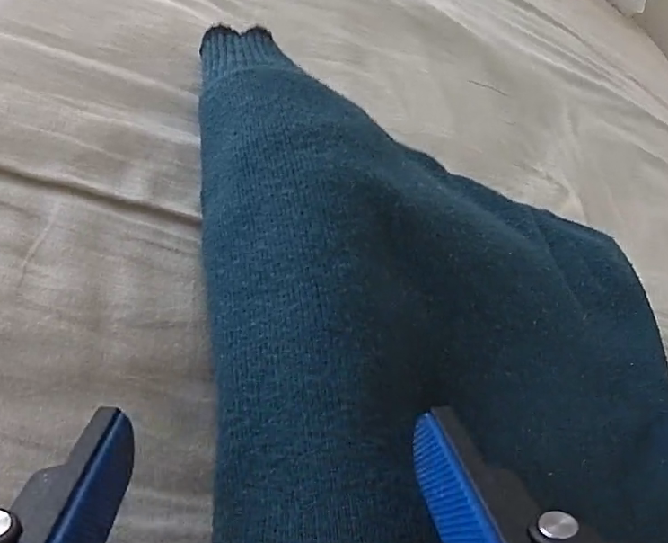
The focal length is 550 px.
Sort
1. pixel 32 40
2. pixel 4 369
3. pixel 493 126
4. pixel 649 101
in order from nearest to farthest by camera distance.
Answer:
1. pixel 4 369
2. pixel 32 40
3. pixel 493 126
4. pixel 649 101

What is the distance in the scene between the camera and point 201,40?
0.273 meters

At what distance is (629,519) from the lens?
0.189 m

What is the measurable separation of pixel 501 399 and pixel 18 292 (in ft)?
0.543

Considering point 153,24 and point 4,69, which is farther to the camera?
point 153,24

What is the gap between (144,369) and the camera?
0.536 feet

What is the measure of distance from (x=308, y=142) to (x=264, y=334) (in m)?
0.079

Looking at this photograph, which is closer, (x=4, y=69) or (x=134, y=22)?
(x=4, y=69)

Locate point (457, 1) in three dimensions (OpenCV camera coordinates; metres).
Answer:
(0.142, -0.295, 0.545)

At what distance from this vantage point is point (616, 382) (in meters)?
0.220

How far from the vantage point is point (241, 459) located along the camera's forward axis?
135 millimetres

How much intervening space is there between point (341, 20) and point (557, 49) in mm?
408

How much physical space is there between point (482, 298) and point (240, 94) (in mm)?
124

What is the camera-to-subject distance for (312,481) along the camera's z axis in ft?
0.420

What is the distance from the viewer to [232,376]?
14.9 cm

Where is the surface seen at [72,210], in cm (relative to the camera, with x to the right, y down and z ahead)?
(-9.3, -2.2, 18.1)

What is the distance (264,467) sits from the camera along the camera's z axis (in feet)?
0.430

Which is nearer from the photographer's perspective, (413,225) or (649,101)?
(413,225)

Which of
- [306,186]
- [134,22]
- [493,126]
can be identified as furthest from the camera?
[493,126]

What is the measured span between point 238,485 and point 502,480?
2.83 inches

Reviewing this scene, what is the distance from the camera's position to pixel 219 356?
0.514 feet

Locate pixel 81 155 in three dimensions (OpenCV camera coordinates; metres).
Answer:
(-0.098, -0.046, 0.195)
